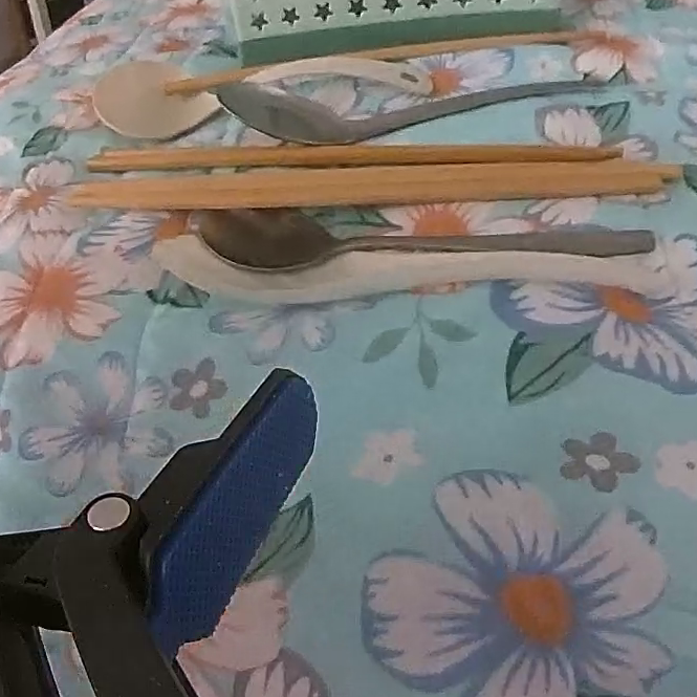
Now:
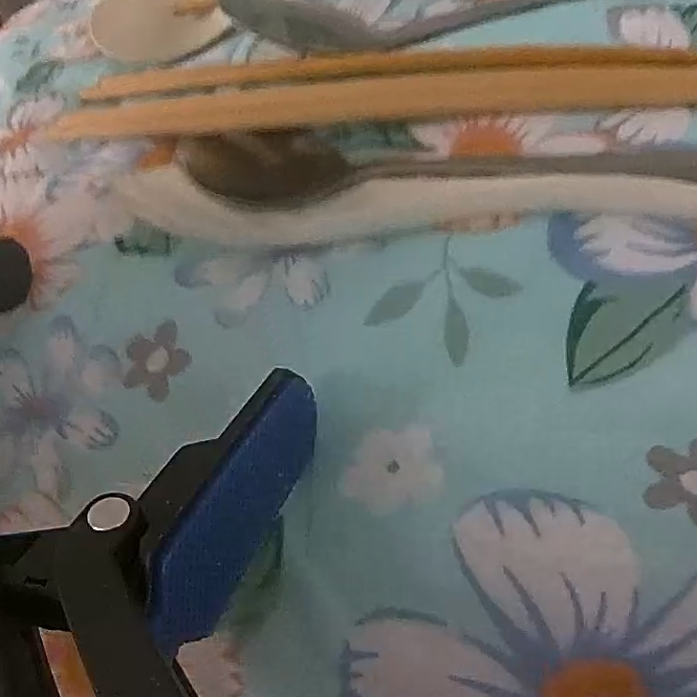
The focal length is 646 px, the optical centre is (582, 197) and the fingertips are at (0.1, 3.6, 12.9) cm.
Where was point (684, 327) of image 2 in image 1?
[588, 361]
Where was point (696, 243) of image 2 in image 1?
[598, 302]
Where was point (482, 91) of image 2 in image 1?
[435, 182]
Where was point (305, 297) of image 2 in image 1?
[316, 341]
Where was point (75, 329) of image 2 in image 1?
[125, 362]
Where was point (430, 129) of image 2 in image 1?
[396, 212]
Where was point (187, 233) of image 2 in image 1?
[213, 291]
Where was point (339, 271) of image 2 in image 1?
[340, 323]
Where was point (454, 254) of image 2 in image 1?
[424, 310]
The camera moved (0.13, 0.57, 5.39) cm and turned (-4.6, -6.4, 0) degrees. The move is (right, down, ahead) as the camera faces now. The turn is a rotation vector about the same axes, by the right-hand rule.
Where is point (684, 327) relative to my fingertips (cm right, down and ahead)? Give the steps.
Same point in image 1: (588, 361)
Lens distortion: too large to triangulate
Estimated depth ≈ 12.2 cm
Right of the camera = (x - centre x) * depth / focal length = (684 - 582) * 12.2 / 646 = 1.9 cm
Down from the camera = (y - centre y) * depth / focal length = (327 - 197) * 12.2 / 646 = 2.5 cm
From the fingertips = (right, down, depth) - fingertips = (1.9, 2.5, 12.2) - (0.1, 3.6, 12.9) = (1.8, -1.1, -0.7) cm
Would closing now pinch that exact spot? maybe
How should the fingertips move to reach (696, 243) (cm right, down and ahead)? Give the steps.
Same point in image 1: (598, 302)
Lens distortion: small
Corrected for the turn = (598, 302) rotated by (4.6, 6.4, 0) degrees = (670, 250)
Parallax in x = 670 - 696 = -26 px
Pixels from centre = 670 - 582 = 88 px
Depth = (focal length * move right - pixels from centre * move ahead) / parallax = (646 * 0.13 - 88 * 5.39) / (-26) = (83.98 - 474.32) / (-26) = -390.34 / (-26) = 15.0 cm
Right of the camera = (x - centre x) * depth / focal length = (696 - 582) * 15.0 / 646 = 2.6 cm
Down from the camera = (y - centre y) * depth / focal length = (243 - 197) * 15.0 / 646 = 1.1 cm
From the fingertips = (right, down, depth) - fingertips = (2.6, 1.1, 15.0) - (0.1, 3.6, 12.9) = (2.5, -2.5, 2.1) cm
Would closing now pinch that exact spot? no
